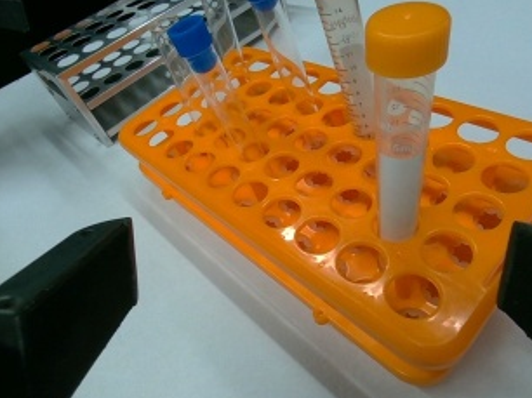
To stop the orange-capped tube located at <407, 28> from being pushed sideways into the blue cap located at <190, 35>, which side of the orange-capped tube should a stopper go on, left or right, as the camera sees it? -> Left
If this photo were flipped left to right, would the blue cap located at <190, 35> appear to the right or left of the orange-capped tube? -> Right
